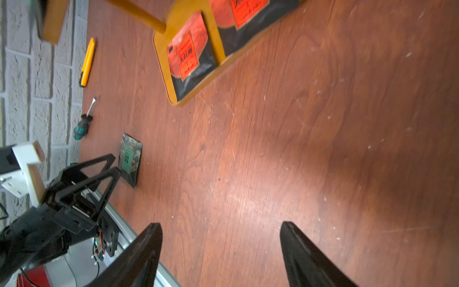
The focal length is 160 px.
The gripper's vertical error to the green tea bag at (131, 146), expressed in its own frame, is 7 cm down.
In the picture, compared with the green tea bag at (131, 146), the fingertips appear lower.
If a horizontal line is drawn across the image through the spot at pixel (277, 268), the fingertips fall above it.
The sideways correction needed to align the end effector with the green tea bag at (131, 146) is 18 cm left.
